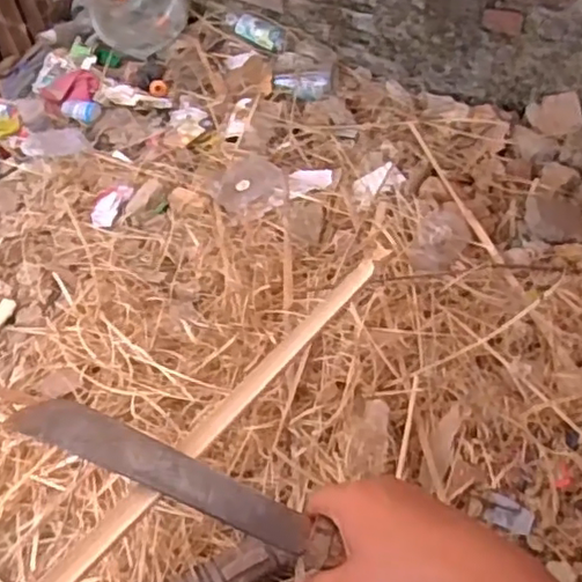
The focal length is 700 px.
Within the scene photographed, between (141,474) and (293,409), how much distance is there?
452mm

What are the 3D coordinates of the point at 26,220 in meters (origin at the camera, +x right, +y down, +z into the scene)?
(-0.457, -0.122, 1.186)

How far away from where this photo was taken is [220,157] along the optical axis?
1249 millimetres

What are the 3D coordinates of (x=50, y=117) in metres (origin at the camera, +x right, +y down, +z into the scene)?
(-0.472, -0.341, 1.347)

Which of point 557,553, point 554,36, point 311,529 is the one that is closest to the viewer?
point 311,529

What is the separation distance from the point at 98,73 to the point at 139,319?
0.689 m

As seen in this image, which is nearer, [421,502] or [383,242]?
[421,502]

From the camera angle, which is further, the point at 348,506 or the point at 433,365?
the point at 433,365

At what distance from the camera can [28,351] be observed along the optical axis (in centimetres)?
100.5

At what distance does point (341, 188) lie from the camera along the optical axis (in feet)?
3.883

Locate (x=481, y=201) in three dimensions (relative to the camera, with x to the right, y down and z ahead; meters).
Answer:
(0.308, -0.145, 1.149)

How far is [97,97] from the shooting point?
4.556 feet

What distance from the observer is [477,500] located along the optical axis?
85.8cm

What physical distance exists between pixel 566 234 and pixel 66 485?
2.598 ft

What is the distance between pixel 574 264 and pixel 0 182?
3.214 feet

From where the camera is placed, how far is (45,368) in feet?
3.170

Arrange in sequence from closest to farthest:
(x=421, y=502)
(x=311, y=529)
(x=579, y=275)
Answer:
(x=421, y=502) < (x=311, y=529) < (x=579, y=275)

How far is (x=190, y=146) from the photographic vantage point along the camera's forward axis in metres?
1.270

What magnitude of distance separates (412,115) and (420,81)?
107mm

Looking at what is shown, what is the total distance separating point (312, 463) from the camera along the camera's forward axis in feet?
2.811

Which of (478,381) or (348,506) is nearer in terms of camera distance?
(348,506)

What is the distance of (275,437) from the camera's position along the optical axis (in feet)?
2.846

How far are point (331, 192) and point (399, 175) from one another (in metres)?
0.116
